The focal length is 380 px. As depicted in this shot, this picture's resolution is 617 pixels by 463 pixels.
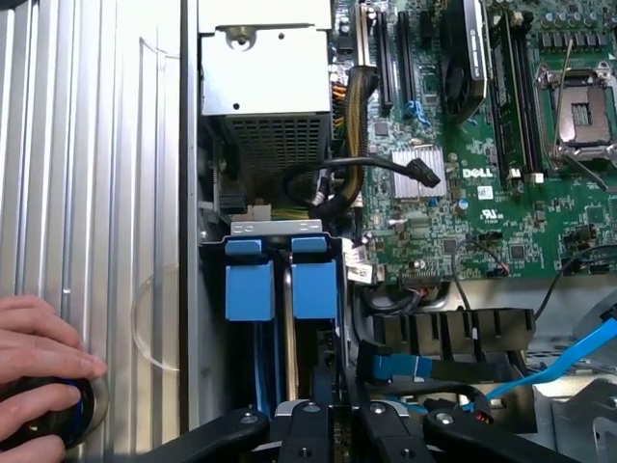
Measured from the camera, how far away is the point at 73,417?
0.288m

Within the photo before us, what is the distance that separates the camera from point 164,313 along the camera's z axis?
340mm

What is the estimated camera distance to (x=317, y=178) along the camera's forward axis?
31.9 cm

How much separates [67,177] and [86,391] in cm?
19.5

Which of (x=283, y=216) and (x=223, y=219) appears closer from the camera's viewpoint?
(x=223, y=219)

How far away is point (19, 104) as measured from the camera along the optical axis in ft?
1.192

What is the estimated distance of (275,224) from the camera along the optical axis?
0.188m

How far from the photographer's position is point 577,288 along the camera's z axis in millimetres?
339

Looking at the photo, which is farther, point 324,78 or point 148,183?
point 148,183

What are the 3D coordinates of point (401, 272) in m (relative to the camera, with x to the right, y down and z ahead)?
(0.080, 0.031, 0.324)

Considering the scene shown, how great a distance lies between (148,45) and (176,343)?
0.953 feet

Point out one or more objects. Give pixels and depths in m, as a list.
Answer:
- disk (315, 288): 0.184 m

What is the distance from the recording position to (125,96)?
1.203 feet

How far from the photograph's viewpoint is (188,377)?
163 mm

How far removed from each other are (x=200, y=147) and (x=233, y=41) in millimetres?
57

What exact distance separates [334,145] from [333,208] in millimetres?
82

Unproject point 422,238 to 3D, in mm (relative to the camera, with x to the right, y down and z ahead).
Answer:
(100, 2, 328)
